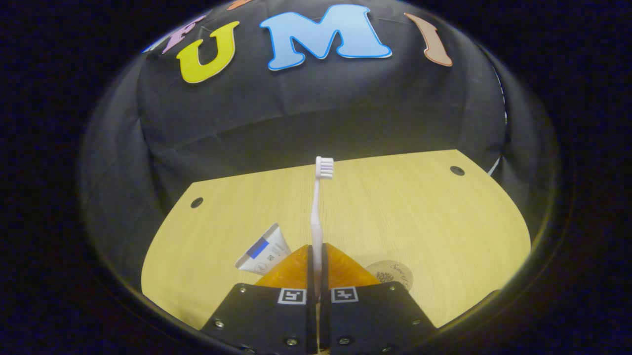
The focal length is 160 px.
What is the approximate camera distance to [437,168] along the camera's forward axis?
1.286ft

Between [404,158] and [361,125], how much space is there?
0.197m

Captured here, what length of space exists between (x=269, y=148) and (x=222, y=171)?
0.265m

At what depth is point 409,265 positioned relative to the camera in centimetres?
20.8

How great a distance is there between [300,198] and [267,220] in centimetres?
10.6

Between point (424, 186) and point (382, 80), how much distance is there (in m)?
0.356

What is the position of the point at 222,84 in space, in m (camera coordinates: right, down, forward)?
(-0.286, -0.399, 0.350)

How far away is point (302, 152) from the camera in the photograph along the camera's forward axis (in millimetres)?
533

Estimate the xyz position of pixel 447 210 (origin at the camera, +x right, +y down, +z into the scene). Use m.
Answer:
(0.303, 0.045, 0.266)

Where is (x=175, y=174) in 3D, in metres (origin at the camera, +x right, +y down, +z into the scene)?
(-0.621, -0.095, 0.543)

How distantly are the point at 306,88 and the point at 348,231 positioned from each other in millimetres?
432

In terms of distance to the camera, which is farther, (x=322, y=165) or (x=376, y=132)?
(x=376, y=132)

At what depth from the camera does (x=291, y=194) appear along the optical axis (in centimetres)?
43.5

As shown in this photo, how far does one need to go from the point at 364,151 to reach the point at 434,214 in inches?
13.22

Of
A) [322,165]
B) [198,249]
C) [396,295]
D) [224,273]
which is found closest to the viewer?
[396,295]

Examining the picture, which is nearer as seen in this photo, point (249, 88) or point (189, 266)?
point (189, 266)

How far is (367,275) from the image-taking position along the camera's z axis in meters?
0.093

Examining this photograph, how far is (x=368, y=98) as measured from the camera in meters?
0.375

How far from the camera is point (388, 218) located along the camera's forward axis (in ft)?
0.994

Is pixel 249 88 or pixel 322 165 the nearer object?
pixel 322 165

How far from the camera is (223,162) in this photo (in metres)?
0.589

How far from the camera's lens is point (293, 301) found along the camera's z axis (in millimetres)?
64

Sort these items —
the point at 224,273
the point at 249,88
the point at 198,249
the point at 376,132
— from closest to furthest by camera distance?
the point at 224,273
the point at 198,249
the point at 249,88
the point at 376,132
